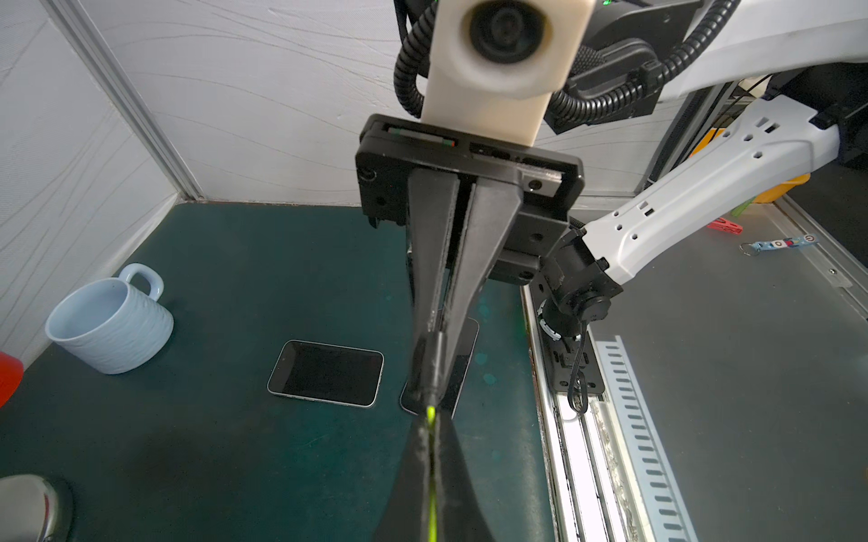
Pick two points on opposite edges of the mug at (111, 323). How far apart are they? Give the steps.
Actual span ~ 12.4 cm
Edge pixels: (92, 282), (133, 368)
Span in pixels = sqrt((133 - 92)**2 + (368 - 282)**2) = 95 px
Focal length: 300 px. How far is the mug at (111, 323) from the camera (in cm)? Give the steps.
Distance = focal length * actual span / span in pixels = 300 * 12.4 / 95 = 39.2 cm
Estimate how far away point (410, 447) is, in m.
0.08
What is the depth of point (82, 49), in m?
0.50
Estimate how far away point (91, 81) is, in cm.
52.6
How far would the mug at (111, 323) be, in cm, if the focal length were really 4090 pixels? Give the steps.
Distance = focal length * actual span / span in pixels = 4090 * 12.4 / 95 = 533.9 cm
